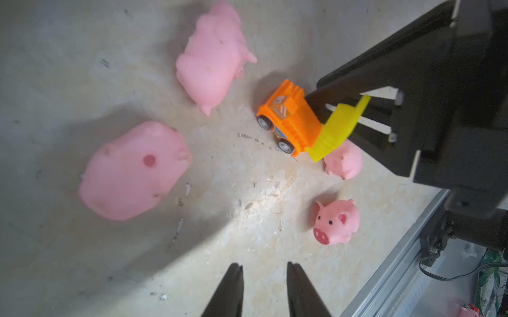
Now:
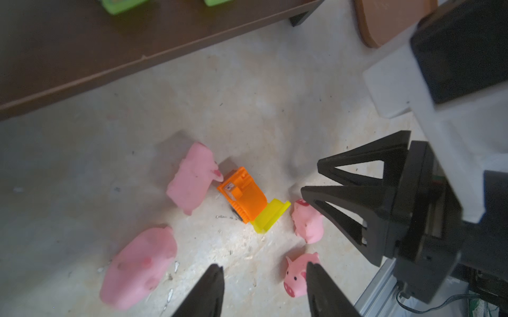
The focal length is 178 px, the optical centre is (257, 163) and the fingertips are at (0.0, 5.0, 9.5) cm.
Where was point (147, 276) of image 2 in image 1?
[150, 179]
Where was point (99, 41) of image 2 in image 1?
out of view
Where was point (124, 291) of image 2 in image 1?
[117, 191]
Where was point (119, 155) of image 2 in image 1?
[109, 13]
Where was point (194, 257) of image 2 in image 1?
[210, 182]
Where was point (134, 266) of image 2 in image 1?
[130, 161]
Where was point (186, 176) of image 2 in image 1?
[207, 38]
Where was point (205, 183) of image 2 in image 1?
[232, 61]
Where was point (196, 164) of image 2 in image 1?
[220, 21]
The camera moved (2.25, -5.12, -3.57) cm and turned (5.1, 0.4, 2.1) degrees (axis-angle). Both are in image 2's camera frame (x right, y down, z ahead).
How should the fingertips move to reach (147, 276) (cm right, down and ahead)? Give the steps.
Match in image 1: (150, 179)
Lens distortion: small, but non-square pixels can throw off triangulation
Depth ≈ 11.2 cm
Right of the camera ≈ -7.0 cm
Down from the camera ≈ 6.7 cm
From the fingertips = (right, down, depth) - fingertips = (-7.0, 6.7, 11.2) - (0.0, 5.0, 9.5) = (-7.0, 1.7, 1.7) cm
Between the fingers? no
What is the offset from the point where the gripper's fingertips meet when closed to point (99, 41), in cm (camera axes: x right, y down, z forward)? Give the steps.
Match in image 1: out of view, so can't triangulate
Depth ≈ 8.7 cm
Right of the camera ≈ -7.7 cm
Down from the camera ≈ -5.6 cm
From the fingertips = (right, down, depth) - fingertips = (-7.7, -5.6, 8.7) - (0.0, 5.0, 9.5) = (-7.7, -10.6, -0.8) cm
Between the fingers? no
